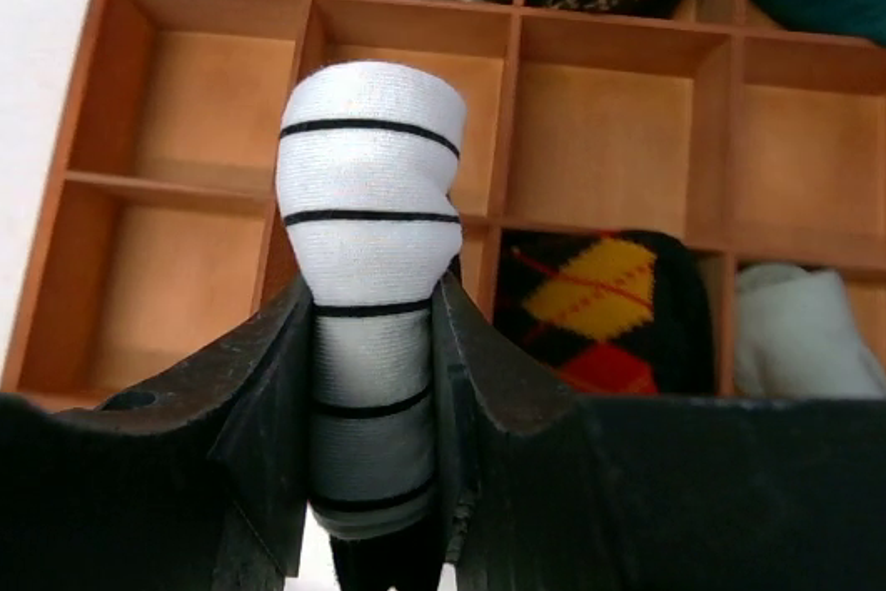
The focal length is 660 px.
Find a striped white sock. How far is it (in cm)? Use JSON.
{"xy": [371, 139], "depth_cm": 12.2}
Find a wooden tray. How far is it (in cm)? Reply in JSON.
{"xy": [711, 126], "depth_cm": 26.3}
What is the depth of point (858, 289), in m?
0.264
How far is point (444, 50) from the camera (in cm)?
29.6
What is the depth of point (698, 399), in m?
0.034
